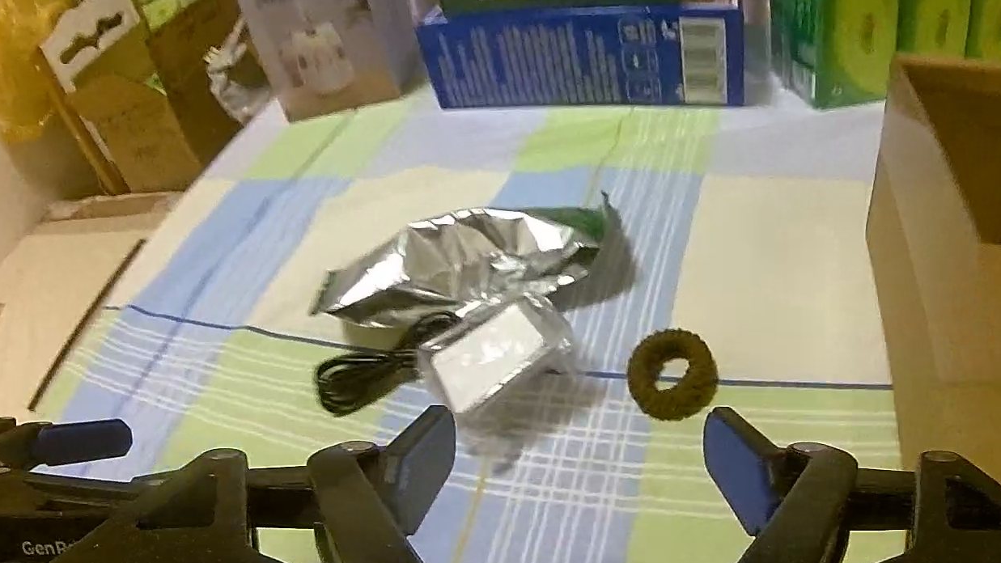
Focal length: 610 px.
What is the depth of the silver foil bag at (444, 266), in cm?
36.8
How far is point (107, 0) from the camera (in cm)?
108.2
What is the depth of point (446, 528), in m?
0.265
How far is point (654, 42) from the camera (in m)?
0.453
